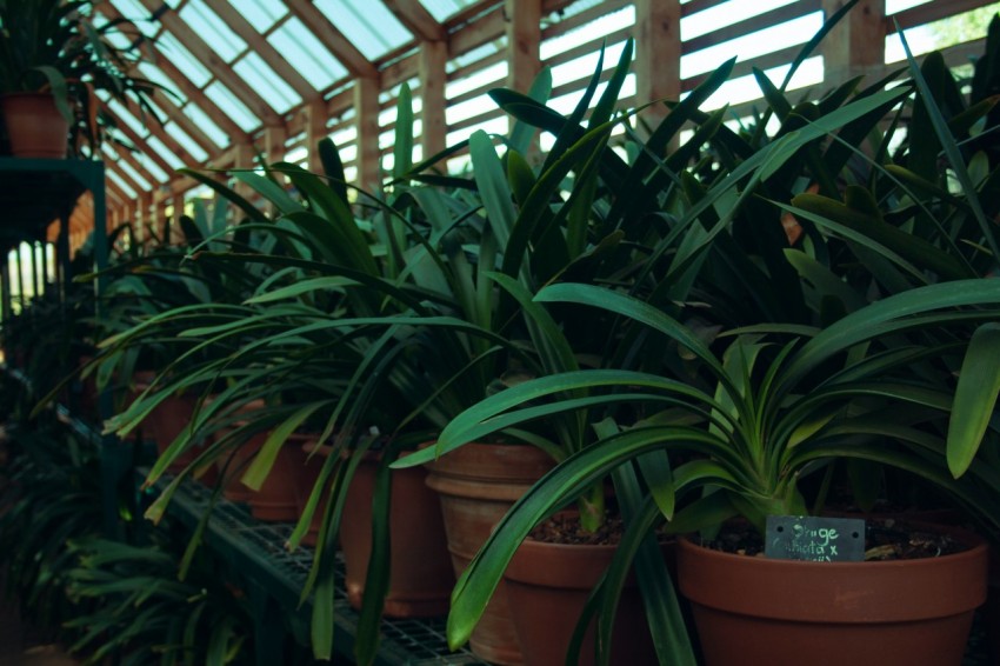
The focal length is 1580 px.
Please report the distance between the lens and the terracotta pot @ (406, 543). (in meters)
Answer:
2.343 meters
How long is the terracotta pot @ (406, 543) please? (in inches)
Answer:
9.8 inches
